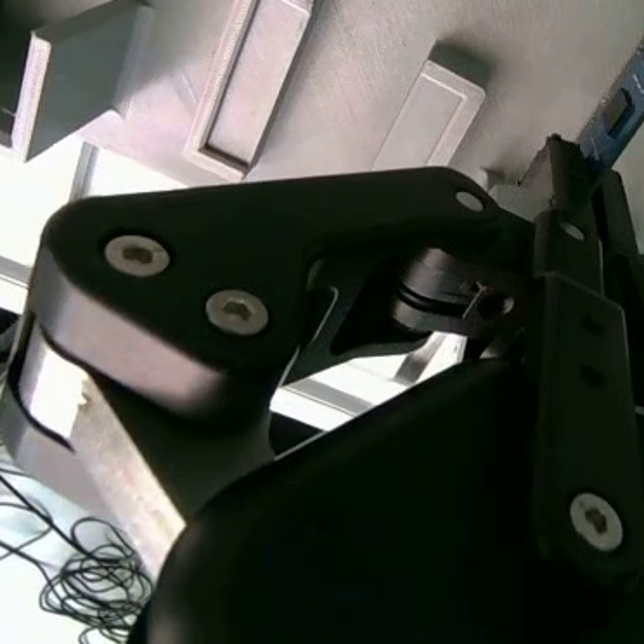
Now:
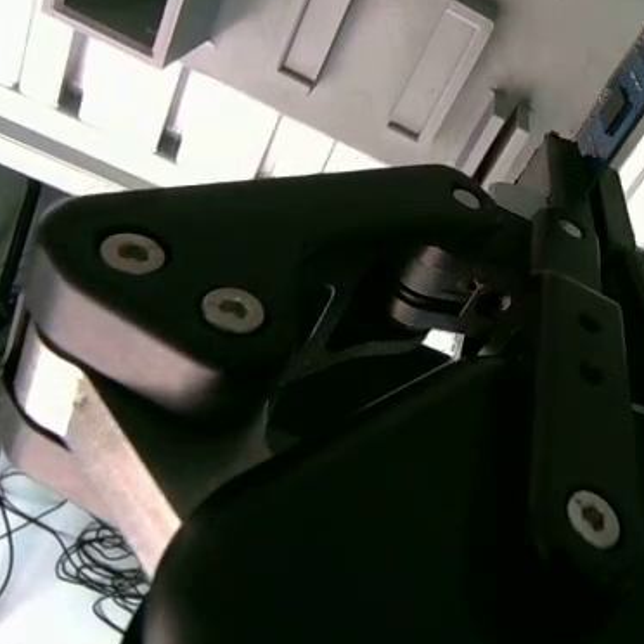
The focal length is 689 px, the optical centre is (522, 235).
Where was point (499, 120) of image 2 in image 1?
hidden
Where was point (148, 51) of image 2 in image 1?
[5, 138]
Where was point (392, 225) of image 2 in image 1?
on the gripper
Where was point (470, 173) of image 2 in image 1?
hidden
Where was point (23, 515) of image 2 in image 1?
[4, 545]
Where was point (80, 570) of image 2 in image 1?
[64, 601]
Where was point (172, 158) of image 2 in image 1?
hidden
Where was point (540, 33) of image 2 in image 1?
[548, 100]
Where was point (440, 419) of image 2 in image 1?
on the gripper
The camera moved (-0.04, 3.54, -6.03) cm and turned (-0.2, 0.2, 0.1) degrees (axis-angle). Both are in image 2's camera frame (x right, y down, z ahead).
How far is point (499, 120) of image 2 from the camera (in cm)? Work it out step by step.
In image 1: hidden, so can't triangulate
Depth by eye ≈ 24.6 cm
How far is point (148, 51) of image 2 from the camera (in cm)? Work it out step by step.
In image 1: (5, 138)
Lens distortion: too large to triangulate
Depth by eye ≈ 21.6 cm
